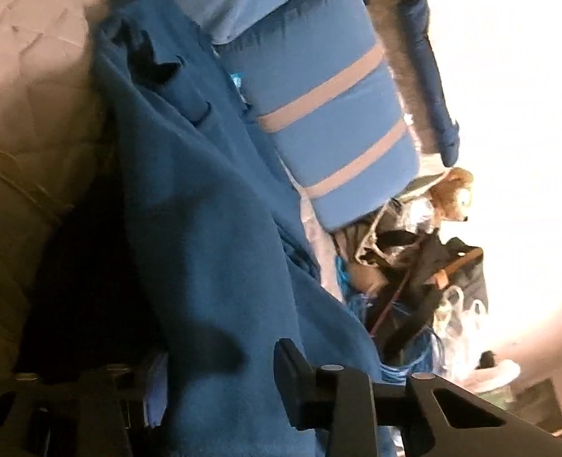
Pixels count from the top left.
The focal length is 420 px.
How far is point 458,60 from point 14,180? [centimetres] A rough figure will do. Around 135 cm.
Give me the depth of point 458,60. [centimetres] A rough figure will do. 119 cm from the camera.
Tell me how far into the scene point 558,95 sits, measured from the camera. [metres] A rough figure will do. Approximately 1.33 m.
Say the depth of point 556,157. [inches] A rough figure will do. Close to 62 in.
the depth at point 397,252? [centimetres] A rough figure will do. Somewhere near 111 cm.
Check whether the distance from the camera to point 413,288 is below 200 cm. Yes
